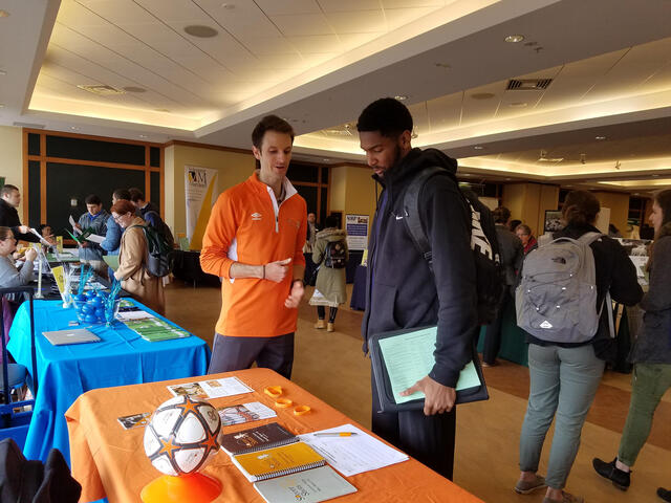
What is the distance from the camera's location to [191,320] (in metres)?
5.73

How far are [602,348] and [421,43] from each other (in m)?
2.93

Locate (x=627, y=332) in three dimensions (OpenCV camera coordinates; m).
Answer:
(2.53, 0.70, 3.89)

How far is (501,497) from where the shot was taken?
222cm

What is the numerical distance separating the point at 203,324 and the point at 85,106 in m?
4.96

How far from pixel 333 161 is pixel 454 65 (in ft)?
23.8

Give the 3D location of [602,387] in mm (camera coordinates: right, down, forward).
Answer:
(2261, 1150, 3812)

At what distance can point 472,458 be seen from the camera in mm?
2574

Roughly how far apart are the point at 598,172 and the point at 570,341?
1173 centimetres

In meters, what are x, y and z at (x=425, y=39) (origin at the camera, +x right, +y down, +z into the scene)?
(0.76, -1.79, 3.80)

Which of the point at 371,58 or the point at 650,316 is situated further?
the point at 371,58

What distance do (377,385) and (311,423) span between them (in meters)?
0.23

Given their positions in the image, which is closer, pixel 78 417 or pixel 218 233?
pixel 78 417

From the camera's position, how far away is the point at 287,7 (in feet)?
12.9

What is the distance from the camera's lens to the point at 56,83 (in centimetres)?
662

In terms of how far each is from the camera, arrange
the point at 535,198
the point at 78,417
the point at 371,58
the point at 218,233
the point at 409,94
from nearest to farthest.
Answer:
1. the point at 78,417
2. the point at 218,233
3. the point at 371,58
4. the point at 409,94
5. the point at 535,198

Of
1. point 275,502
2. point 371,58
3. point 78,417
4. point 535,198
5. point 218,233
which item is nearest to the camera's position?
point 275,502

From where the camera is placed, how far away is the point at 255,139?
1879 millimetres

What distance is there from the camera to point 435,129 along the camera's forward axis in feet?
28.5

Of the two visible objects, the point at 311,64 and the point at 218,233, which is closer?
the point at 218,233

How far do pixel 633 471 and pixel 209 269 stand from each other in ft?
8.46

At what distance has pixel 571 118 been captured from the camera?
680 cm

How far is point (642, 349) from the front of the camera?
7.21 ft
